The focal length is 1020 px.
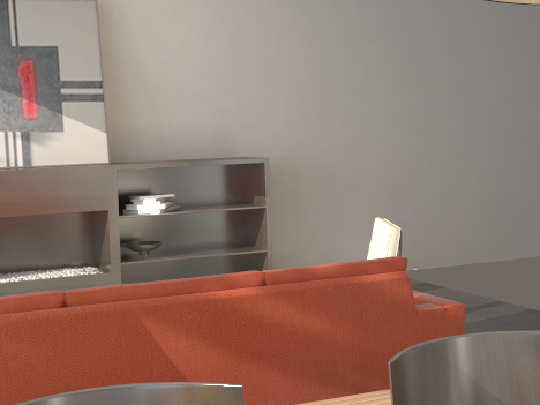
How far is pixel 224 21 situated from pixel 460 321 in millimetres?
5181

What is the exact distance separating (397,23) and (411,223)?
1.91 meters

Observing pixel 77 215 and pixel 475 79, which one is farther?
pixel 475 79

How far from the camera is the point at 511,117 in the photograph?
10091 millimetres

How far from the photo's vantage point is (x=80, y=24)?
8.33 meters

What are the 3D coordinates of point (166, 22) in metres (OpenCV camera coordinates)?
(-0.87, -1.53, 8.76)

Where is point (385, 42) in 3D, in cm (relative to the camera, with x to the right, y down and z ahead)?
(109, -151, 952)

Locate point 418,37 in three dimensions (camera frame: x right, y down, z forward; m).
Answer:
(1.41, -1.58, 9.65)

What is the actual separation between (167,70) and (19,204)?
71.4 inches

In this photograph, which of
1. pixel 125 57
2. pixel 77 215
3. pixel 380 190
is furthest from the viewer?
pixel 380 190

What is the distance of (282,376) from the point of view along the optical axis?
13.4 feet

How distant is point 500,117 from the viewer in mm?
10041

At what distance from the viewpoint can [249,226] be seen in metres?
8.83

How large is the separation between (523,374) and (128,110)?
270 inches

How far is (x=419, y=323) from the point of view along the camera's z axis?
428cm

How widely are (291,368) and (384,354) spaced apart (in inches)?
16.4

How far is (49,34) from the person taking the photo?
27.0 feet

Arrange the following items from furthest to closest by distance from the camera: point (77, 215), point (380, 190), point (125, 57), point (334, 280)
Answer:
point (380, 190), point (125, 57), point (77, 215), point (334, 280)

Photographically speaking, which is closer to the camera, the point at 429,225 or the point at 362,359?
the point at 362,359

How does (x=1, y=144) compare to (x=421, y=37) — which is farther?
(x=421, y=37)

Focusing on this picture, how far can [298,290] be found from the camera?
4.02 meters

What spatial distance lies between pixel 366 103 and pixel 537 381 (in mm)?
7461

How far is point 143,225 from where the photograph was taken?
28.3ft
